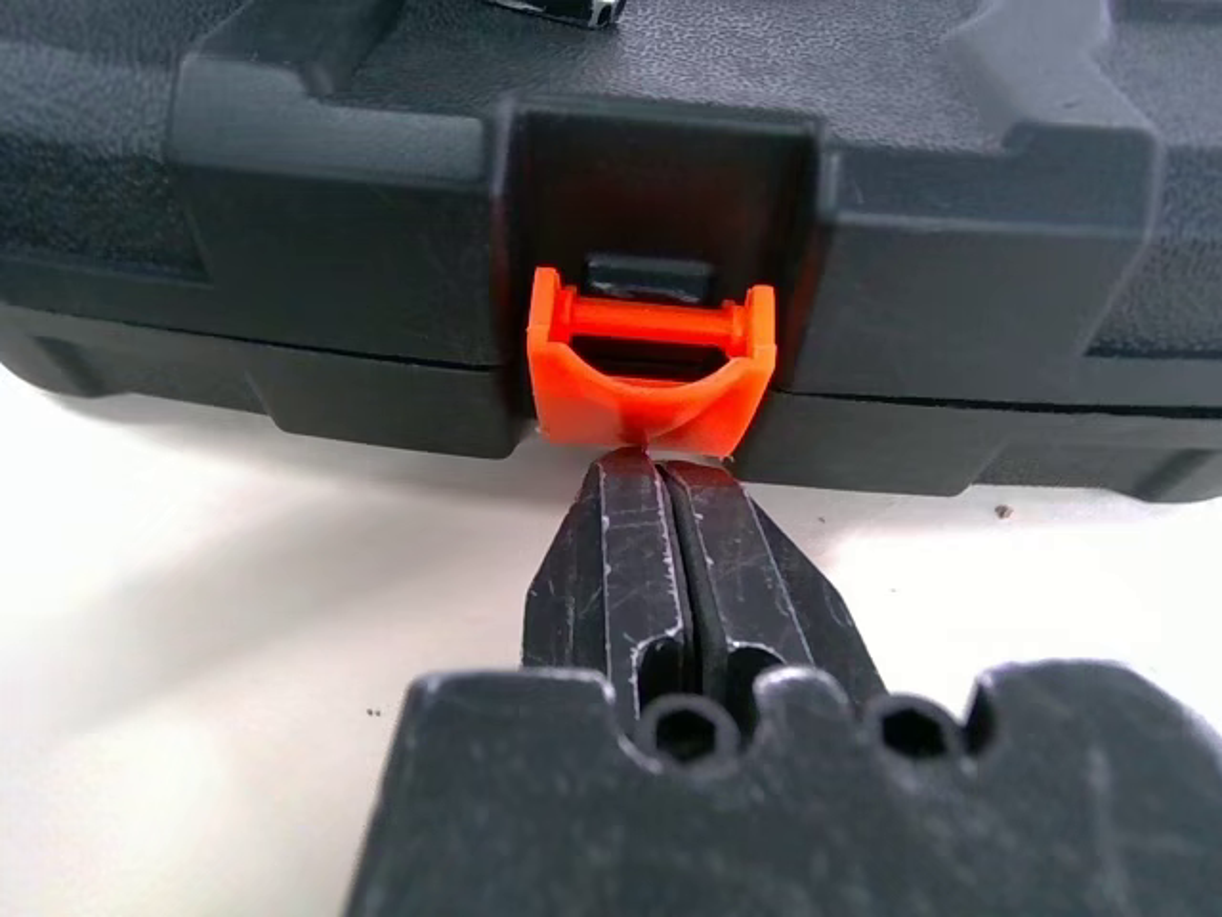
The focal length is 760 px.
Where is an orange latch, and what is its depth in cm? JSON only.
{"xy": [587, 405], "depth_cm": 8.1}
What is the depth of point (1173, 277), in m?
0.075
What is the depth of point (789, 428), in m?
0.098
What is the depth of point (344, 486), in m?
0.113
